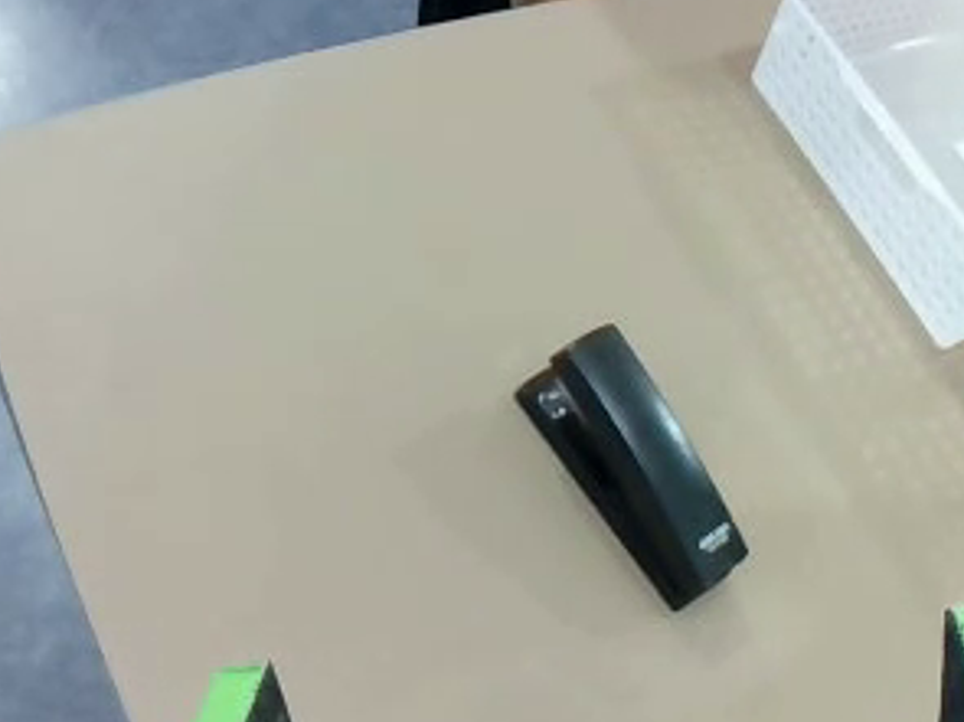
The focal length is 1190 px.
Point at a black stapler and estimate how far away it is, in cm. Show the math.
Pixel: (599, 410)
Edges: (561, 355), (714, 583)
Span in pixels = sqrt((714 - 561)^2 + (583 - 355)^2) = 275 px
Real span ≈ 11.1 cm
Depth = focal length * real span / span in pixels = 1190 * 11.1 / 275 = 48.0 cm
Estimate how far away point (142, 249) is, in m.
0.511
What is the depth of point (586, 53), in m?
0.639
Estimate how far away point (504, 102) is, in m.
0.606
